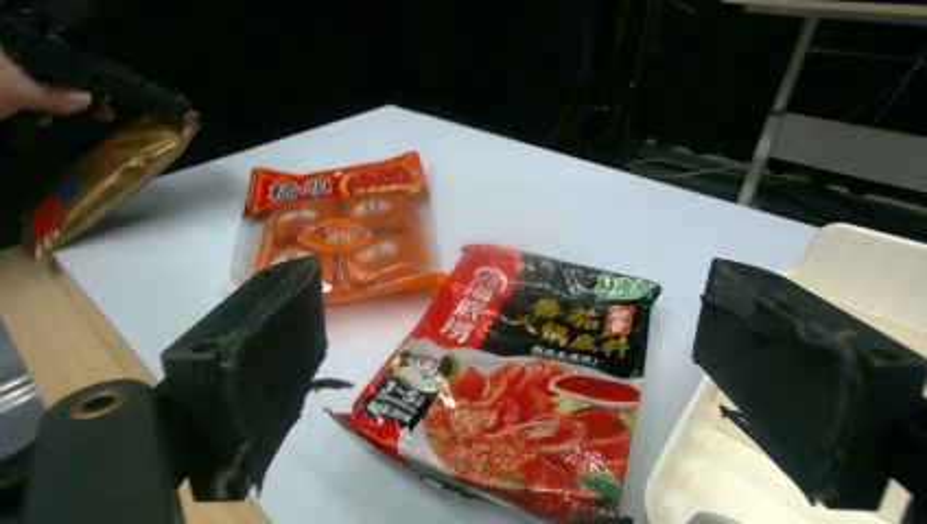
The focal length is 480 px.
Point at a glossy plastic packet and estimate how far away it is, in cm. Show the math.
Pixel: (497, 402)
Edge pixels: (395, 352), (635, 408)
Size in the image = √((635 - 395)² + (408 - 352)²) = 246 px
Real size ≈ 13.8 cm
Distance from the camera = focal length · real size / size in the image = 480 · 13.8 / 246 = 26.9 cm
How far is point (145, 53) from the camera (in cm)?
102.8
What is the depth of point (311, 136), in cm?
67.0
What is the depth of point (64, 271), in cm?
43.1
